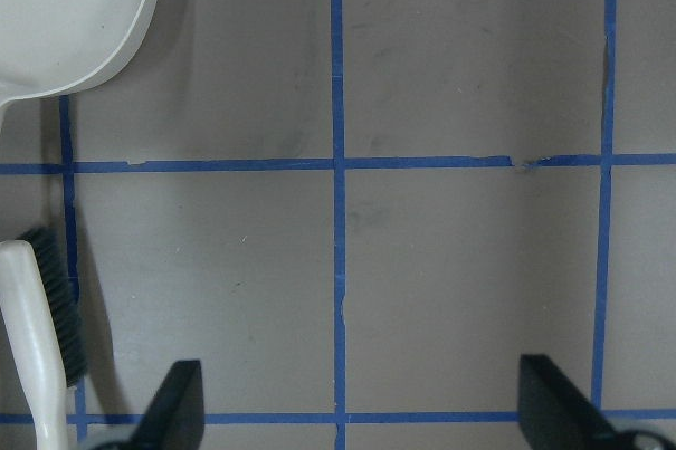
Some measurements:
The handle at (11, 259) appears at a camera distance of 41.4 cm.
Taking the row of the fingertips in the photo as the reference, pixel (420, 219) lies above it.
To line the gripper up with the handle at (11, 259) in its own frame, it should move 26.2 cm left and 2.9 cm down.
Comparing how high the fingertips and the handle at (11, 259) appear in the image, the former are lower.
